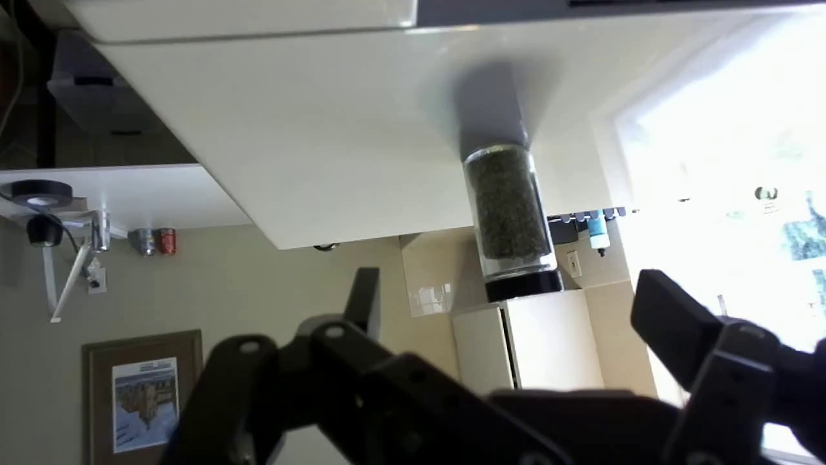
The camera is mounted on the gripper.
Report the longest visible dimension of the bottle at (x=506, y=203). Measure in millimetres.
88 millimetres
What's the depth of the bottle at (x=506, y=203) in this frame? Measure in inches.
10.5 inches
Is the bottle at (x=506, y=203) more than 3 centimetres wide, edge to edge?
yes
